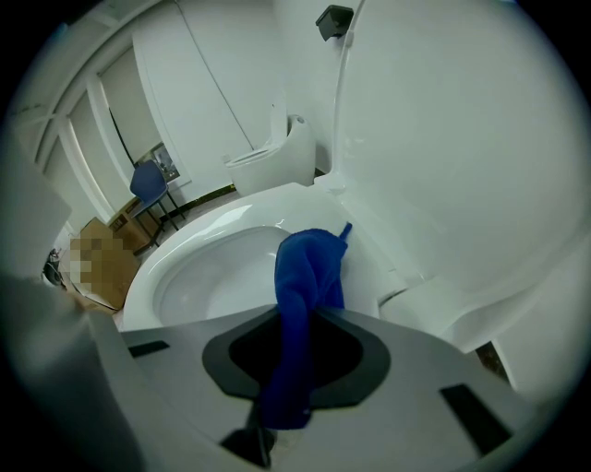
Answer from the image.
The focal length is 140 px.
[INFO] the blue cloth near (310, 264) depth from viewpoint: 4 inches
[INFO] 3D distance between point (412, 252) and the blue cloth near (310, 264): 5 inches
[INFO] distance camera to point (379, 137): 6 inches
[INFO] straight-line distance point (181, 227) to point (331, 268): 70 inches
